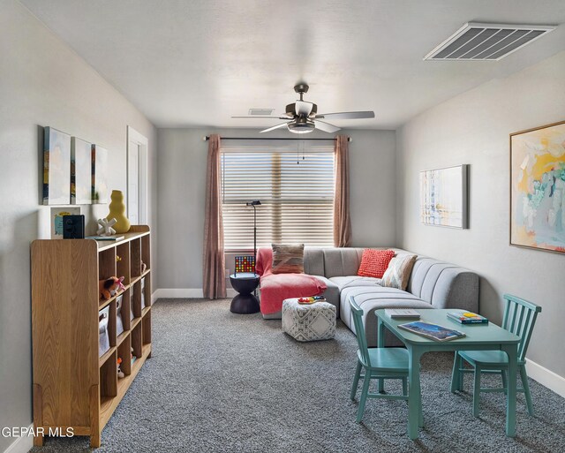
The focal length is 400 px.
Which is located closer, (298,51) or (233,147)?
(298,51)

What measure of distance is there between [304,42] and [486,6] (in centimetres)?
118

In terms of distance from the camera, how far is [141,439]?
8.05 ft

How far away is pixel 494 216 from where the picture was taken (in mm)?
3805

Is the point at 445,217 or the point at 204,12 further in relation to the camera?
the point at 445,217

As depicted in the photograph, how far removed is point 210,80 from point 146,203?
7.57ft

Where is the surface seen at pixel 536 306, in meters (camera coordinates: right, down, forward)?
(1.65, 0.52, 2.61)

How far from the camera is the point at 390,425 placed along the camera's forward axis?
102 inches

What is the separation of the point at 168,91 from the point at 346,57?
1939mm

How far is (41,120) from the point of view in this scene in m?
2.58

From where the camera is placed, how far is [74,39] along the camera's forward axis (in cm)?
285

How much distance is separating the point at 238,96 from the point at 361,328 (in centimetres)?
289

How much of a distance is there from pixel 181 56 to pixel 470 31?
2.11 meters

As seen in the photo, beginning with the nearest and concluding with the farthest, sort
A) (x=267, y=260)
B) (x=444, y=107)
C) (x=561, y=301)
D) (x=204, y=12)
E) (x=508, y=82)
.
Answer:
(x=204, y=12) → (x=561, y=301) → (x=508, y=82) → (x=444, y=107) → (x=267, y=260)

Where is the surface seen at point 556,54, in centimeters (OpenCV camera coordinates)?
(208, -131, 306)

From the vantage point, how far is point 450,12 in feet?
8.09

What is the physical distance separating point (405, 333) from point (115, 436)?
1913 millimetres

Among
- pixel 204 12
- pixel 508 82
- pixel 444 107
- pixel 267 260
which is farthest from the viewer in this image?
pixel 267 260

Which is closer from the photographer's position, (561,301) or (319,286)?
(561,301)

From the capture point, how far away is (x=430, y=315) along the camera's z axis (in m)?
2.93

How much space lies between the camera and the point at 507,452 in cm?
230

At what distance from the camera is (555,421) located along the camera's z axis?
104 inches

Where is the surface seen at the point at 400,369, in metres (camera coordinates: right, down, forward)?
(0.75, 0.91, 2.55)
